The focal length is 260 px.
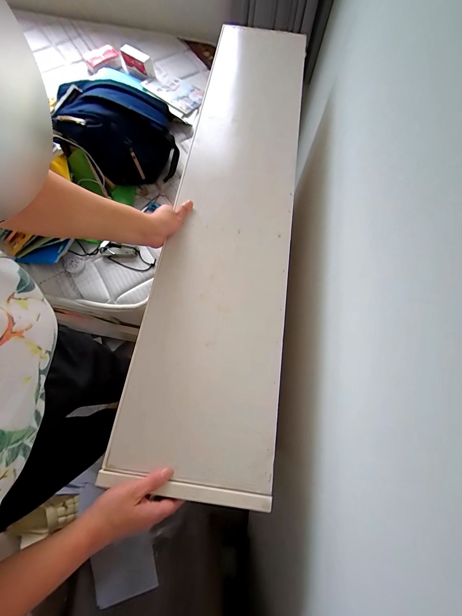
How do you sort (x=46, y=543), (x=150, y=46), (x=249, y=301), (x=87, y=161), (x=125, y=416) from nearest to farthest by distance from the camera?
(x=46, y=543) < (x=125, y=416) < (x=249, y=301) < (x=87, y=161) < (x=150, y=46)

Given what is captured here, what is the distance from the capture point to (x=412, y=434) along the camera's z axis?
1.087 metres

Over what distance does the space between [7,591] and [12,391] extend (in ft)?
0.690

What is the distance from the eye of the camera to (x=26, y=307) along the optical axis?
231 mm

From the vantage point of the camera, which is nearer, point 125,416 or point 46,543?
point 46,543

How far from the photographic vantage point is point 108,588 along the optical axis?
3.106ft

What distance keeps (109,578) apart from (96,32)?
2427 millimetres

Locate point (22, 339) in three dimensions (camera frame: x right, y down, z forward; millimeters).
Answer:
(-175, 26, 215)

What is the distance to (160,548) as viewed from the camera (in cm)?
97.5

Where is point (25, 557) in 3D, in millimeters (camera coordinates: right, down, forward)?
(-218, 264, 271)

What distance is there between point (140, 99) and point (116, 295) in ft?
2.436

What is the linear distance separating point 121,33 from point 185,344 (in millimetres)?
1715

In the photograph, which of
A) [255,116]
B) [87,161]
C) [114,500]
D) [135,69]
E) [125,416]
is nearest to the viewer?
[114,500]

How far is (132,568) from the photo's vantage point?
0.967m

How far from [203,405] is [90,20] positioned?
6.521ft

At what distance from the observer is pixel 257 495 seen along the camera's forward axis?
382 millimetres

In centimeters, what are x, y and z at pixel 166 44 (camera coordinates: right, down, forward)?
(-32.8, -133.4, 129.8)

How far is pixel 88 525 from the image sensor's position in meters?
0.306

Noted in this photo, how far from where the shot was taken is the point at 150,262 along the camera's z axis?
0.881 m

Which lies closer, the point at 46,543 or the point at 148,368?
the point at 46,543

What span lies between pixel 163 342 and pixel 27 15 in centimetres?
196.9

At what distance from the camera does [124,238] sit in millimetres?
437

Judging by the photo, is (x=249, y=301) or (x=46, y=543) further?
(x=249, y=301)
